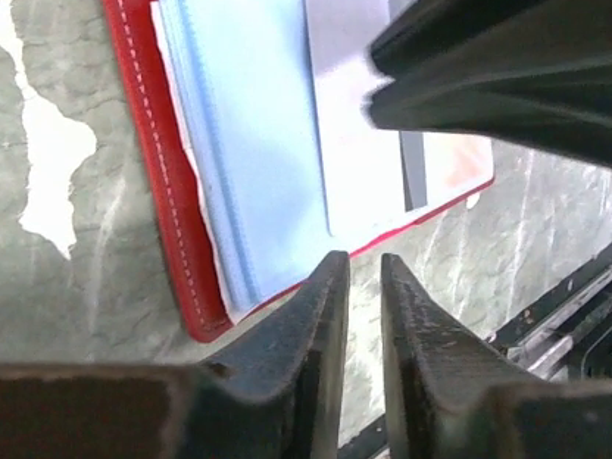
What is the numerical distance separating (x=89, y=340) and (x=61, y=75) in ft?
0.219

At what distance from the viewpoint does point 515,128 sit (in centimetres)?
13.6

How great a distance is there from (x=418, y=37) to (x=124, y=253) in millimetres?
94

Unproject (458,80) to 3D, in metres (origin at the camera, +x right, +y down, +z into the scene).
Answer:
(0.031, -0.031, 0.115)

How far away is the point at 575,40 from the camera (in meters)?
0.088

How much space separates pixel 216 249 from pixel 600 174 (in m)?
0.280

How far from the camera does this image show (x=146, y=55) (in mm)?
147

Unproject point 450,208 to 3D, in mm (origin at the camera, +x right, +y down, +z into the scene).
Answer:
(63, -9, 246)

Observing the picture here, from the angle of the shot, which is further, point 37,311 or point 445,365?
point 37,311

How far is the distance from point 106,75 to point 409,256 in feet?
0.443

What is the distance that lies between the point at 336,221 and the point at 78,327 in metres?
0.081

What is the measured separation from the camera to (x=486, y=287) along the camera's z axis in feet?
0.898

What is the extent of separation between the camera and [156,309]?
0.547 ft

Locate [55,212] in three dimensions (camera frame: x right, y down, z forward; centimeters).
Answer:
(-6.0, -0.4, 14.6)

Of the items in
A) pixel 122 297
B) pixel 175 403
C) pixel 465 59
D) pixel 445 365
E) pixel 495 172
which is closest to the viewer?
pixel 175 403

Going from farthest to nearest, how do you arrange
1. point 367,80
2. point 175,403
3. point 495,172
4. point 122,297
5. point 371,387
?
point 495,172 → point 371,387 → point 367,80 → point 122,297 → point 175,403

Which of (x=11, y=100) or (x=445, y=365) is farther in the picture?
(x=11, y=100)

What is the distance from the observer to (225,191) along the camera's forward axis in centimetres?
16.2

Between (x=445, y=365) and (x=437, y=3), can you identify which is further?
(x=437, y=3)

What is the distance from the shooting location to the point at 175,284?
0.165 metres

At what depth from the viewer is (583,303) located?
0.374 m

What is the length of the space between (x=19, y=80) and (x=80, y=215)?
35 millimetres

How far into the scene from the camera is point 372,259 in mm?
220
